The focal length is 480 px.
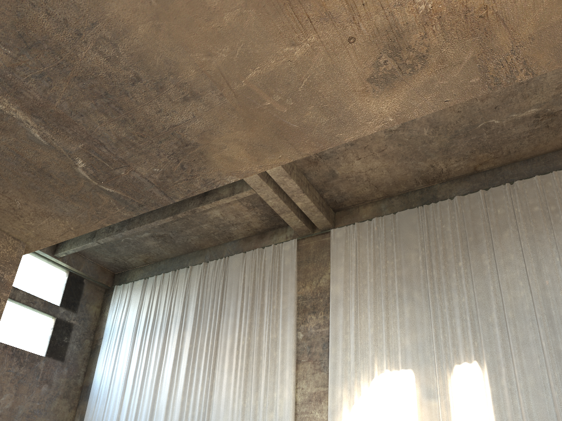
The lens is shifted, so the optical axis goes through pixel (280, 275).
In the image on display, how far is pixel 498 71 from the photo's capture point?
308 cm

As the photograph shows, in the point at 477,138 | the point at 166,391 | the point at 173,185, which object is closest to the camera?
the point at 173,185

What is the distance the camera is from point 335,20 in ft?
9.26

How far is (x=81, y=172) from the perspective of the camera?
422cm

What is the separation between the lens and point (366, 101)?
11.0 feet

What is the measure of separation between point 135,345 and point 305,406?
6.73m

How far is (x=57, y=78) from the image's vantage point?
331 centimetres

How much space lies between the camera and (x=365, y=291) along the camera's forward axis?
12246mm

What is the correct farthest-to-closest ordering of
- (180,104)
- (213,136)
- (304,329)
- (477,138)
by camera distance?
(304,329), (477,138), (213,136), (180,104)

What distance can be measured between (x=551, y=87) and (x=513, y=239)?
3188mm

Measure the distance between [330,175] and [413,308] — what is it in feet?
13.3

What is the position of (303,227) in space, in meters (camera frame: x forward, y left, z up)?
(13.84, -0.65, 1.39)

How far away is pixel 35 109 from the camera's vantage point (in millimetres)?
3579

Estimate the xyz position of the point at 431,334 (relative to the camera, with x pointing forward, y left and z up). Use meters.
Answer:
(10.90, -3.40, -1.33)

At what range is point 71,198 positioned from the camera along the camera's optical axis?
4562 millimetres

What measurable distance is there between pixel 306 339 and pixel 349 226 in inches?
132

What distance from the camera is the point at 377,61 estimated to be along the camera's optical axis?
10.0 ft

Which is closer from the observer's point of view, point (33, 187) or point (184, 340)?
point (33, 187)

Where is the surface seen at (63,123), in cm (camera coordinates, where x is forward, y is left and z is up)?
(369, 167, 117)

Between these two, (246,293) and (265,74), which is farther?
(246,293)

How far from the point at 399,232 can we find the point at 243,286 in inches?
192

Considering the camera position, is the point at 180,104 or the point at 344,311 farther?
the point at 344,311

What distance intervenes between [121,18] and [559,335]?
9649mm
